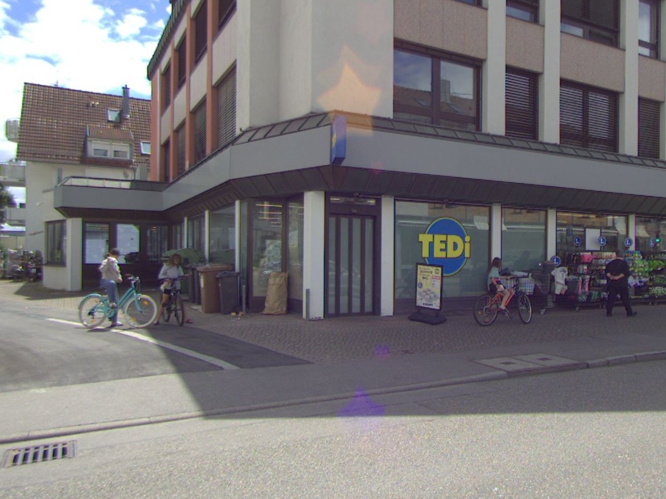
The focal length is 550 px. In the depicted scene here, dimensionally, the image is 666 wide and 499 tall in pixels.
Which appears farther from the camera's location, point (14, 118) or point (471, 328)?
point (14, 118)

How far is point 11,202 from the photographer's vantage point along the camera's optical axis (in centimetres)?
4088

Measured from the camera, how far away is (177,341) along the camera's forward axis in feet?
28.6

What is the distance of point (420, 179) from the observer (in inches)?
448

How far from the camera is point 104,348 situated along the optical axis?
8.16m

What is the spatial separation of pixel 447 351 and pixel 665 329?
17.4 feet

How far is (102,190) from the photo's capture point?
20.7 metres

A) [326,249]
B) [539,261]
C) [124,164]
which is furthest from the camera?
[124,164]

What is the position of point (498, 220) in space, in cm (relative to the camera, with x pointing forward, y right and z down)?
(1350, 416, -71)

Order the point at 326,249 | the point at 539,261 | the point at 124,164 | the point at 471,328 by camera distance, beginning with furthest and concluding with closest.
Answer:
the point at 124,164 → the point at 539,261 → the point at 326,249 → the point at 471,328

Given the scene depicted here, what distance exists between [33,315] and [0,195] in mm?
37486

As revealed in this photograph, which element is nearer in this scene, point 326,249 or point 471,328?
point 471,328

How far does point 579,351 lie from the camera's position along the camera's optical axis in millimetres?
8453

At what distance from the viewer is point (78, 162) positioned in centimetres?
3688

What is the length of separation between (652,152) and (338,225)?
11009 mm

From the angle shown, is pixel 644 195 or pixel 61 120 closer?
pixel 644 195

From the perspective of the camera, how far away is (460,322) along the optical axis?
10981 millimetres

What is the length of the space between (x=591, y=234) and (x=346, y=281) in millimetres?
7681

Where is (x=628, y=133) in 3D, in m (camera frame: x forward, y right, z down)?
(15.51, 8.68, -3.27)

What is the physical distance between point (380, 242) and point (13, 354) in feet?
22.8

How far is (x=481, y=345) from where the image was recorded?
900 centimetres

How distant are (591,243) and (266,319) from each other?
9556 millimetres

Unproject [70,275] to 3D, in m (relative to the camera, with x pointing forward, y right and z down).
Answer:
(20.61, -9.36, 0.89)
